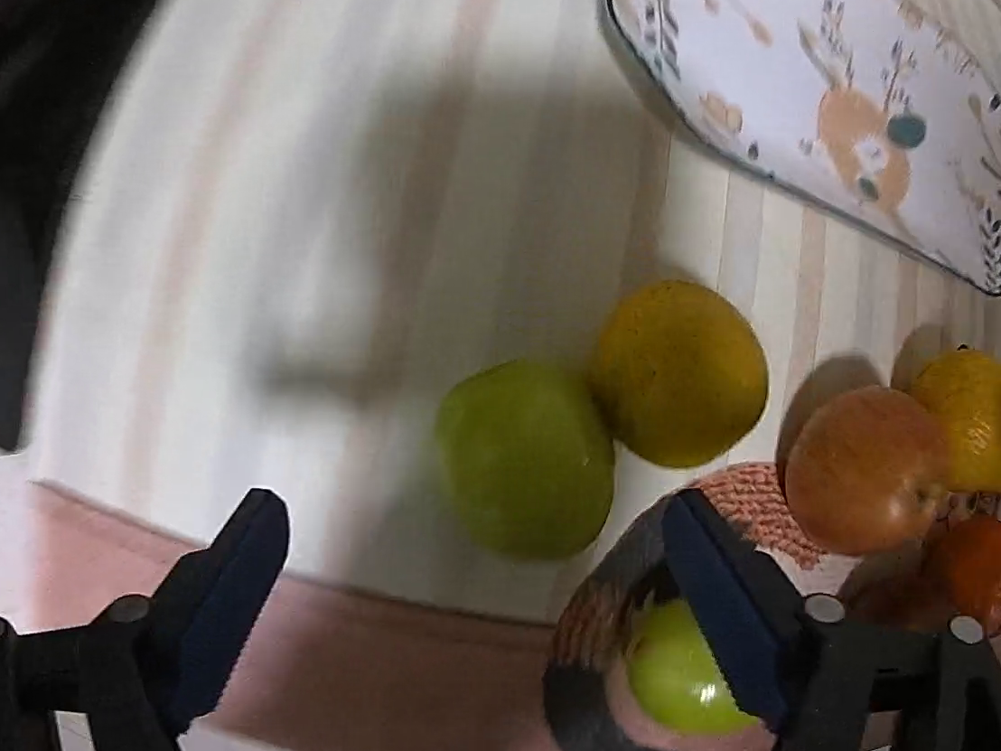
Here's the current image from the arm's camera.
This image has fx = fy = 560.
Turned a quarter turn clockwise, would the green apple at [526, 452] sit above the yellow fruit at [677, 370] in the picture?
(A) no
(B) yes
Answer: (B)
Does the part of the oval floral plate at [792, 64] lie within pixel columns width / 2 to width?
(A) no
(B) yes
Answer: (B)
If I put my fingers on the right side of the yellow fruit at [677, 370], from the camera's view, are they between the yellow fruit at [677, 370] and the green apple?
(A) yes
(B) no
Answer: (B)
